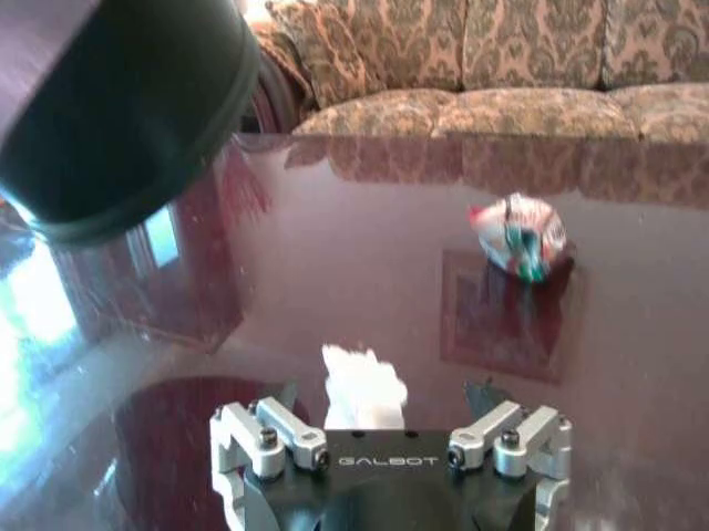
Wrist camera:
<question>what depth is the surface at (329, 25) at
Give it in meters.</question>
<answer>1.504 m.</answer>
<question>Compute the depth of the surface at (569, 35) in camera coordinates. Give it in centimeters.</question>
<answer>142.4 cm.</answer>
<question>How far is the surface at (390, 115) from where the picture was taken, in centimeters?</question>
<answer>126.6 cm.</answer>
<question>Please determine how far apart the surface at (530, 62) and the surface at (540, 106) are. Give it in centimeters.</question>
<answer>46.9 cm.</answer>
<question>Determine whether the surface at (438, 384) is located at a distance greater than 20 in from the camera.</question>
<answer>No.</answer>
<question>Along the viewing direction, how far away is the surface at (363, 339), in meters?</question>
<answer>0.326 m.</answer>
